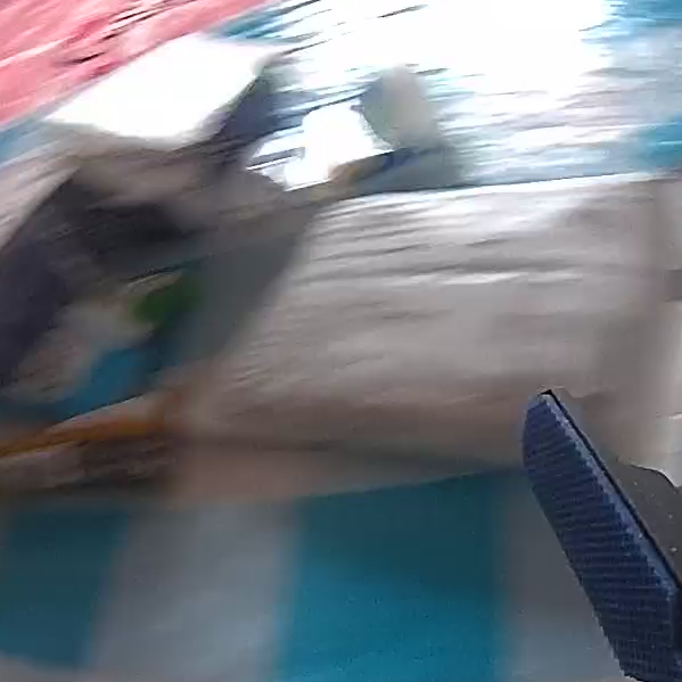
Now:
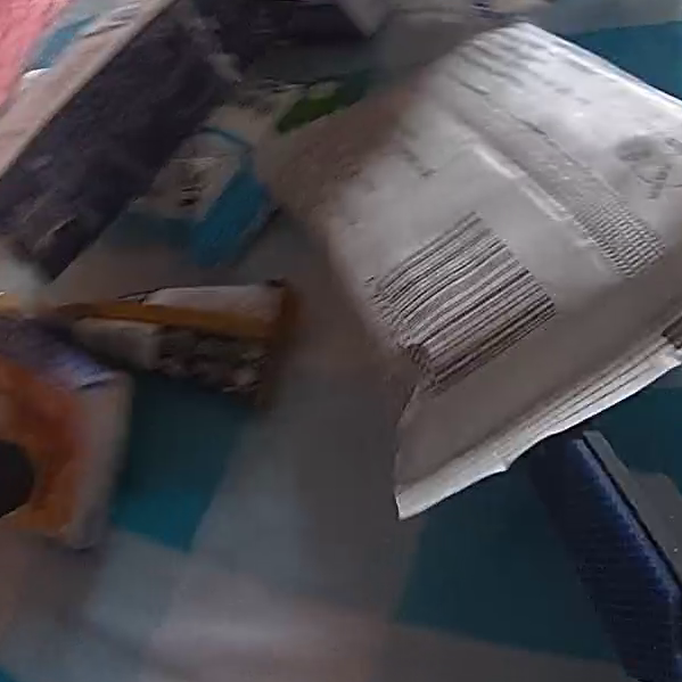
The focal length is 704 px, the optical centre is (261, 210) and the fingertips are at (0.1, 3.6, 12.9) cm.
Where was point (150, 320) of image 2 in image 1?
[58, 442]
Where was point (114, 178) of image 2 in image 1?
out of view
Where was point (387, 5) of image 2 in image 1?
[212, 206]
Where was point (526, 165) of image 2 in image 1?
[330, 316]
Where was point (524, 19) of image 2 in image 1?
[335, 203]
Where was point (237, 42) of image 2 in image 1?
[92, 242]
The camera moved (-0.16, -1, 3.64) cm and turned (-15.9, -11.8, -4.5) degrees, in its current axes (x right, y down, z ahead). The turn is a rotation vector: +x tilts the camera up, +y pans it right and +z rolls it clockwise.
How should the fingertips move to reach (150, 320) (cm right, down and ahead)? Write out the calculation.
Same point in image 1: (58, 442)
Lens distortion: too large to triangulate
Depth ≈ 18.7 cm
Right of the camera = (x − centre x) × depth / focal length = (150 − 261) × 18.7 / 704 = -2.9 cm
Down from the camera = (y − centre y) × depth / focal length = (320 − 210) × 18.7 / 704 = 2.9 cm
From the fingertips = (right, down, depth) − fingertips = (-2.9, 2.9, 18.7) − (0.1, 3.6, 12.9) = (-3.0, -0.7, 5.8) cm
Is that point where the fingertips would close? no
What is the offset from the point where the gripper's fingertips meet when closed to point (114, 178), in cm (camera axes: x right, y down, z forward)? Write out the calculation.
Same point in image 1: out of view, so can't triangulate
Depth ≈ 20.3 cm
Right of the camera = (x − centre x) × depth / focal length = (114 − 261) × 20.3 / 704 = -4.2 cm
Down from the camera = (y − centre y) × depth / focal length = (178 − 210) × 20.3 / 704 = -0.9 cm
From the fingertips = (right, down, depth) − fingertips = (-4.2, -0.9, 20.3) − (0.1, 3.6, 12.9) = (-4.3, -4.5, 7.4) cm
Is that point where the fingertips would close? no
